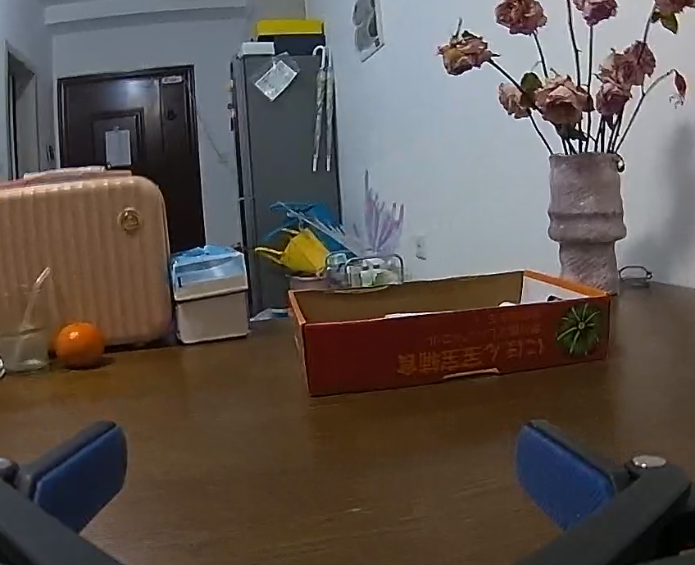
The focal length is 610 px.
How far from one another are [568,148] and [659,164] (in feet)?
0.815

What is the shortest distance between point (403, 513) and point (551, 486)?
242 mm

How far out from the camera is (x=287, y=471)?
41.6cm

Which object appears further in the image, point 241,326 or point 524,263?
point 524,263

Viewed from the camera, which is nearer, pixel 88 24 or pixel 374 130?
pixel 374 130

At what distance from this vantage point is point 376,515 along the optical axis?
0.345m

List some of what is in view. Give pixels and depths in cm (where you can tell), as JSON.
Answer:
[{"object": "ribbed peach suitcase", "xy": [64, 262], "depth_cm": 75.7}, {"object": "wooden table", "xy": [326, 457], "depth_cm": 43.7}, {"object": "orange", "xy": [79, 344], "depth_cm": 70.6}, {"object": "small glass", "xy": [24, 340]}]

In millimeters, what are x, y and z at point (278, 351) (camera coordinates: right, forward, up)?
(-86, 761, -86)

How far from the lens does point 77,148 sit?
4.669m

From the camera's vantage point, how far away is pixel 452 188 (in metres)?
2.004

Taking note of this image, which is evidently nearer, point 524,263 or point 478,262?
point 524,263

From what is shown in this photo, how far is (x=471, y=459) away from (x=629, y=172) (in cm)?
92.9

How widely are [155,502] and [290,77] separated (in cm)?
326.3

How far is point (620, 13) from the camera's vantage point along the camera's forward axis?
1.063 meters

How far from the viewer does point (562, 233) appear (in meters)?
0.974

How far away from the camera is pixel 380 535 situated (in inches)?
12.69

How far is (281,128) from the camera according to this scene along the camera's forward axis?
3.376 m

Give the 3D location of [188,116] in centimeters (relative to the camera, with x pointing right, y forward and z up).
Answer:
(-132.8, 488.4, 138.7)
